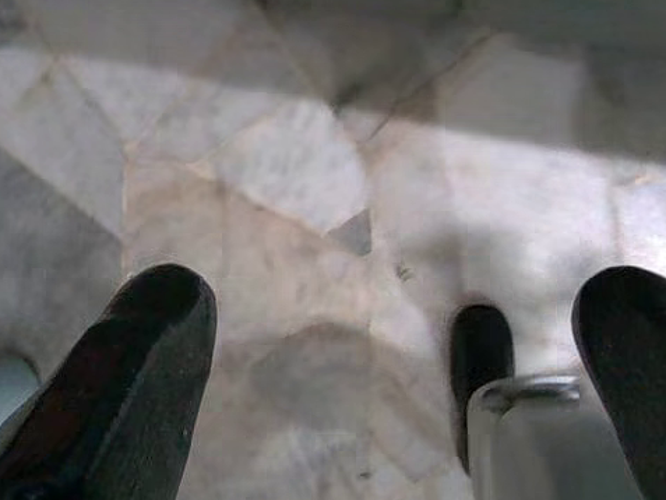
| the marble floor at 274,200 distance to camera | 669 mm |
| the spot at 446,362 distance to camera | 632 mm |
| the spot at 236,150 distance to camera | 679 mm |
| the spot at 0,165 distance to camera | 742 mm |
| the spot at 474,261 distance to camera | 620 mm |
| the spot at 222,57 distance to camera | 685 mm |
